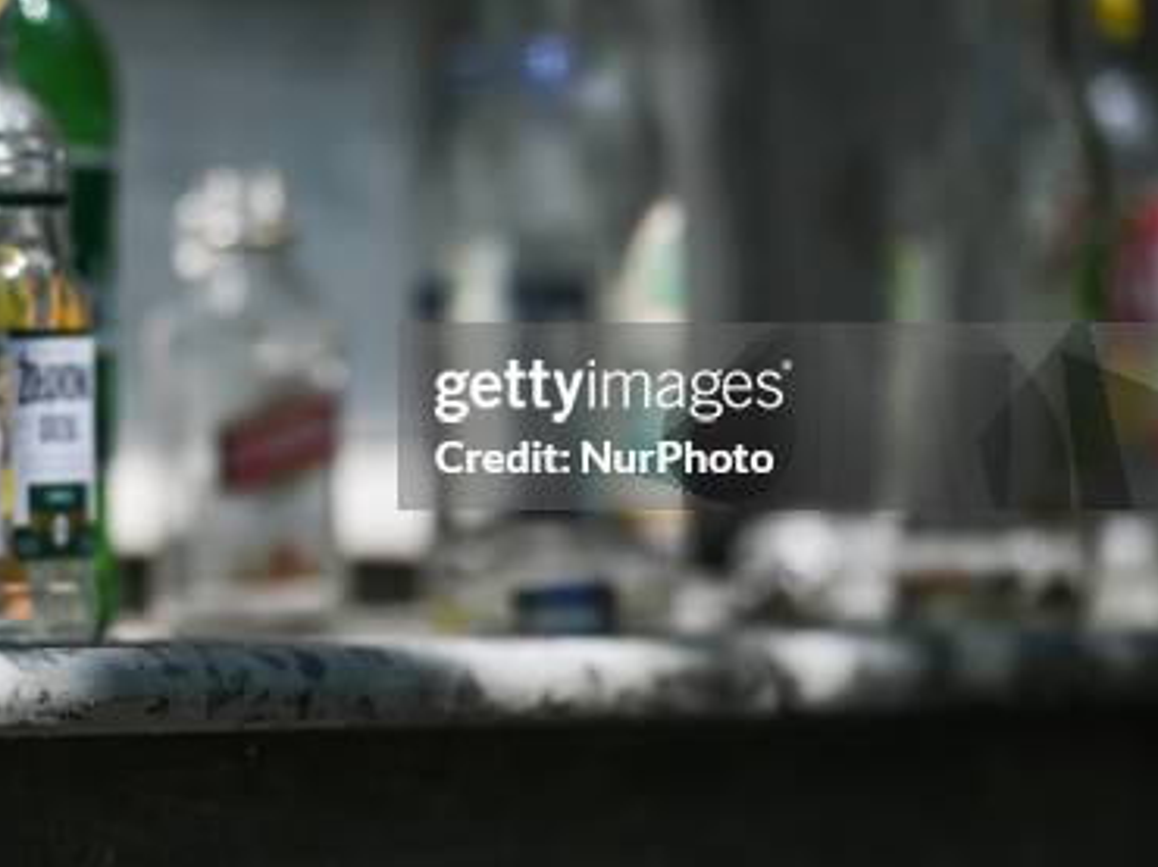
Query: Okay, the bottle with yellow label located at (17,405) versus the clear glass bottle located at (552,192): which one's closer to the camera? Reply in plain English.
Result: Comparing how far the bottle with yellow label located at (17,405) and the clear glass bottle located at (552,192) are from the camera, the nearer is the bottle with yellow label.
